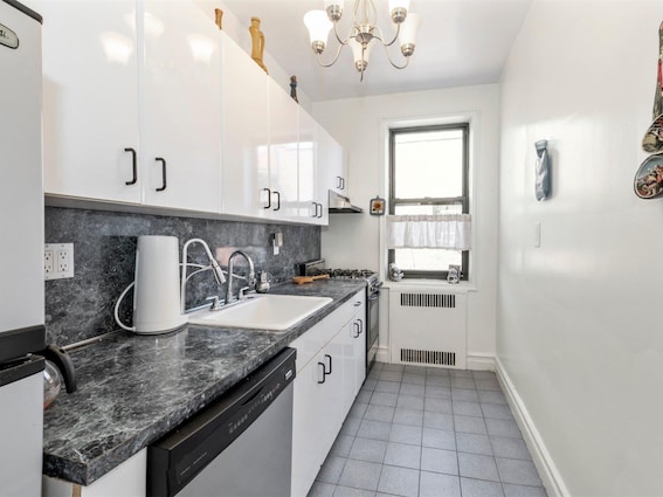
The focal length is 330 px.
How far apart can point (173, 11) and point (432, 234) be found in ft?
8.88

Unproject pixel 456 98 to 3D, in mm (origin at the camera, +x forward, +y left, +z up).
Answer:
(3121, -1208, 1441)

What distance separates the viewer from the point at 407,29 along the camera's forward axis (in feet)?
5.28

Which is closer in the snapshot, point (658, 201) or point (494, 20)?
point (658, 201)

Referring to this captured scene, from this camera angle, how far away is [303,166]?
2304 millimetres

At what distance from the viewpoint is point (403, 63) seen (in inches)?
107

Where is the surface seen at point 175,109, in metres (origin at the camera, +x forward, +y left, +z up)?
(1.18, 0.55, 0.49)

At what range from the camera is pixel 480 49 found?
250 centimetres

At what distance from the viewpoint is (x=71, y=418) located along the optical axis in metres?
0.68

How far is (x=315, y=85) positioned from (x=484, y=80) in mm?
1573

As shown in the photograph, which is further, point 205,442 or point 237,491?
point 237,491

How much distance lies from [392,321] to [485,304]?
2.97 ft

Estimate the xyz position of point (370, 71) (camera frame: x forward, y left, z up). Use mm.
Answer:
(2828, -337, 1527)

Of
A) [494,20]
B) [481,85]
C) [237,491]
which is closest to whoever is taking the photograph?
[237,491]

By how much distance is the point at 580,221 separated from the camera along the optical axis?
131 centimetres

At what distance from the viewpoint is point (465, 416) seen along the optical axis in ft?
7.52

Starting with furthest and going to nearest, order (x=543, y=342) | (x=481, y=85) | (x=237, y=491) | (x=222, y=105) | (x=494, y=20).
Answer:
(x=481, y=85)
(x=494, y=20)
(x=543, y=342)
(x=222, y=105)
(x=237, y=491)

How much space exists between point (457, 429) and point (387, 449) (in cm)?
53

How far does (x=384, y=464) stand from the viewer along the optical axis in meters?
1.82

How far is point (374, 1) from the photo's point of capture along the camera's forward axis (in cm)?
200

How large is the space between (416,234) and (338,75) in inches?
65.2

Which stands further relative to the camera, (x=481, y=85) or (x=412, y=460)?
(x=481, y=85)

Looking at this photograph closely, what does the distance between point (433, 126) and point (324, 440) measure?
9.86 ft
